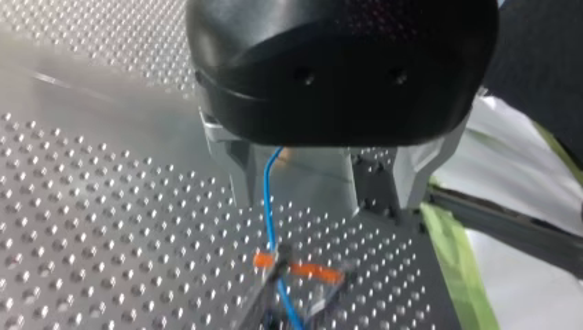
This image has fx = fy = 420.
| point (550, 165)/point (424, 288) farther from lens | point (550, 165) |
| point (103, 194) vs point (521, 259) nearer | point (103, 194) |
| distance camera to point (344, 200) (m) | 0.459 |
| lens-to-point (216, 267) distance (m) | 0.331 |
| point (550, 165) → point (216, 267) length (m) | 0.730 |
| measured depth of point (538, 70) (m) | 0.943 |
